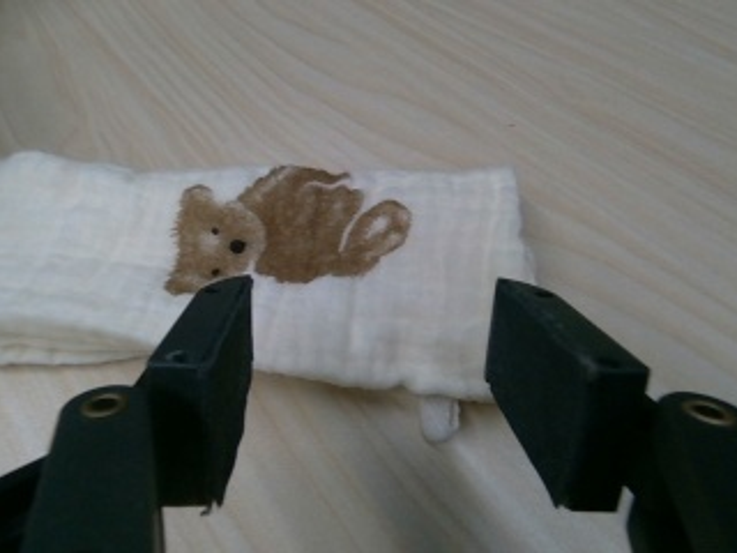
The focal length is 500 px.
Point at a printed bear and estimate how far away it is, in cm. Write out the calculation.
Location: (293, 226)
Edges: (176, 235), (407, 214)
Span in pixels = sqrt((407 - 176)**2 + (235 - 214)**2) = 232 px
Real span ~ 7.7 cm
Depth = focal length * real span / span in pixels = 500 * 7.7 / 232 = 16.6 cm
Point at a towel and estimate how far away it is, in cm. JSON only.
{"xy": [33, 259], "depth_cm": 16.9}
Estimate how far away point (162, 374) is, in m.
0.07
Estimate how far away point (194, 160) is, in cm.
20.2
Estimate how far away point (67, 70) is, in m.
0.24
